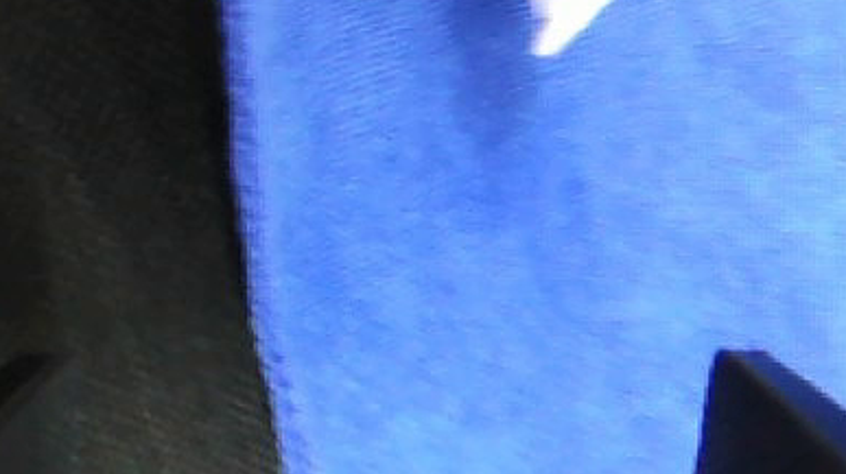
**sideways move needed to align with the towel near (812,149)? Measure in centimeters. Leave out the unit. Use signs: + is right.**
7.5

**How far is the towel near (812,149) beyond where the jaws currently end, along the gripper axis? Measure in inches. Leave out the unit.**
3.0

